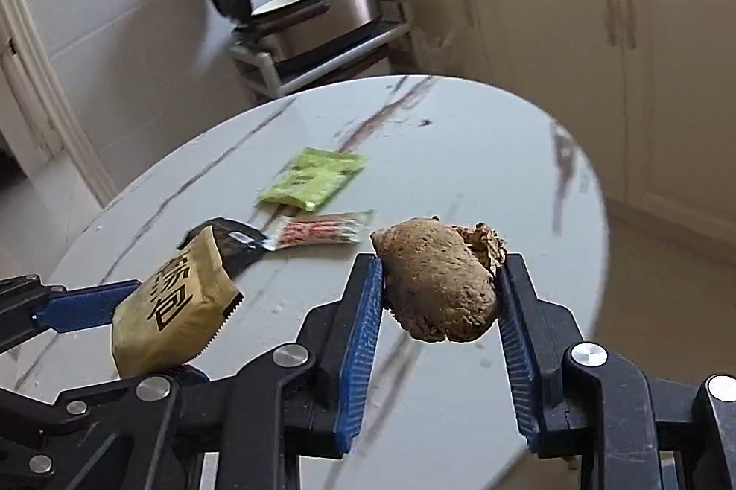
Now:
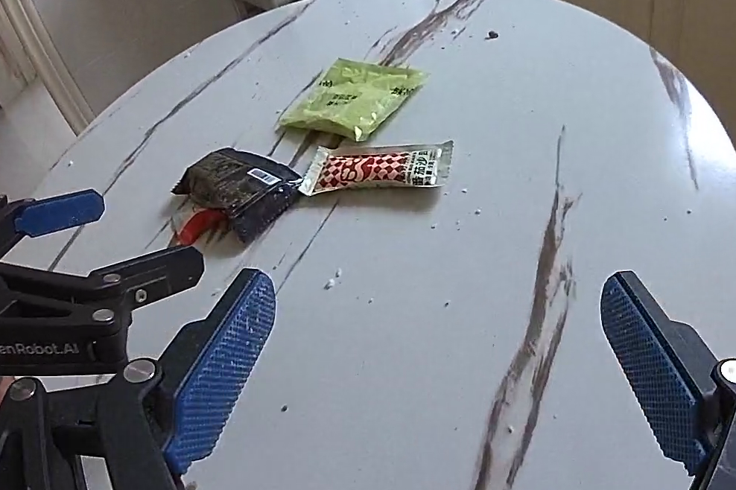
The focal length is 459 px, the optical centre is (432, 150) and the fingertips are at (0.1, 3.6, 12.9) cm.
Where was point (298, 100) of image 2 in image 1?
[274, 181]
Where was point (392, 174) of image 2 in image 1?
[328, 234]
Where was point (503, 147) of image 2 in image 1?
[411, 212]
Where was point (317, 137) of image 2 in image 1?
[283, 208]
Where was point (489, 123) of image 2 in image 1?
[408, 194]
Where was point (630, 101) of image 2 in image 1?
[520, 170]
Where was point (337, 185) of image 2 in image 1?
[291, 243]
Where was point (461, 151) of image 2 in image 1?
[380, 216]
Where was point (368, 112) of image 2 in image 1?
[319, 189]
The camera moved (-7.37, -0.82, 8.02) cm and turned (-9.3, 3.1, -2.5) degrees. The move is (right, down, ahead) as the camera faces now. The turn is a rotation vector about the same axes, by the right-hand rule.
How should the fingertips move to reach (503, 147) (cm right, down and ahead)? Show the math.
Same point in image 1: (411, 212)
Lens distortion: small
Without the rotation = (411, 212) rotated by (9.3, -3.1, 2.5) degrees = (385, 136)
Parallax in x = 385 − 503 = -118 px
Pixels from centre = 385 − 432 = -47 px
Depth = (focal length × move right − pixels from centre × move ahead) / parallax = (459 × (-7.37) − (-47) × 8.02) / (-118) = (-3382.83 − (-376.94)) / (-118) = -3005.89 / (-118) = 25.5 cm
Right of the camera = (x − centre x) × depth / focal length = (503 − 432) × 25.5 / 459 = 3.9 cm
Down from the camera = (y − centre y) × depth / focal length = (147 − 150) × 25.5 / 459 = -0.2 cm
From the fingertips = (right, down, depth) − fingertips = (3.9, -0.2, 25.5) − (0.1, 3.6, 12.9) = (3.8, -3.8, 12.6) cm
Between the fingers? no
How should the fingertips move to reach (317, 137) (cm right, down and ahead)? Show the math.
Same point in image 1: (283, 208)
Lens distortion: too large to triangulate
Estimated depth ≈ 29.1 cm
Right of the camera ≈ -7.5 cm
Down from the camera ≈ -0.8 cm
From the fingertips = (right, down, depth) − fingertips = (-7.5, -0.8, 29.1) − (0.1, 3.6, 12.9) = (-7.6, -4.4, 16.2) cm
Between the fingers? no
